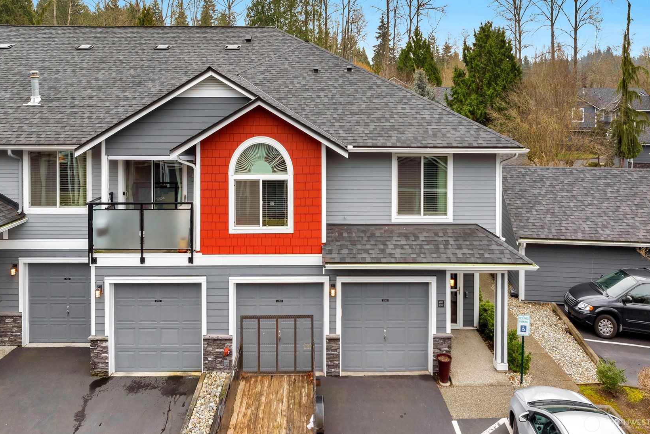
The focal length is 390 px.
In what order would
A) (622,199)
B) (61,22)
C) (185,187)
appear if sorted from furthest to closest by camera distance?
(61,22) > (622,199) > (185,187)

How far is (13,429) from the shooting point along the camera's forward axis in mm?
7540

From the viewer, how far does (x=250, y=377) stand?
8.69 metres

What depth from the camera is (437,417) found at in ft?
25.9

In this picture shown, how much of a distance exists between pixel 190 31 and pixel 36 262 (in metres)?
9.75

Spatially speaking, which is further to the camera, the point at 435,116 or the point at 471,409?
the point at 435,116

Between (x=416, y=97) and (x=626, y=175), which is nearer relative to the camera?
(x=416, y=97)

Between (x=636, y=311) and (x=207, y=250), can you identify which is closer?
(x=207, y=250)

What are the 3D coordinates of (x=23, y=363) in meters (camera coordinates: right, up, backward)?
(-7.55, -3.67, -9.77)

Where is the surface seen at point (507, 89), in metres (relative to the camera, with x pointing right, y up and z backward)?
(11.30, 7.90, -24.18)

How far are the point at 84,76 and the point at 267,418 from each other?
11.7 m

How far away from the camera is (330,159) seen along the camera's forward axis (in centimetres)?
1001

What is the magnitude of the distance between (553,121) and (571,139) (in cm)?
305

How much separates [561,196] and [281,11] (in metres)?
23.0

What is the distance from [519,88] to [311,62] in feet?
55.6

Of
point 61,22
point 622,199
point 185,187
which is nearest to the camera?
point 185,187

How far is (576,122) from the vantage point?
25.1 meters

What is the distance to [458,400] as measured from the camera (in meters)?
8.44

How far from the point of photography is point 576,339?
36.3ft

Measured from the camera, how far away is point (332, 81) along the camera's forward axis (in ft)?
39.8

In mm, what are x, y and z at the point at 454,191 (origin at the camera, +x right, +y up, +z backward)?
(3338, 671, -10074)

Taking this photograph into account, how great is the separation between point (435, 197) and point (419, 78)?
54.7 ft

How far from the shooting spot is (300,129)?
9.01 meters
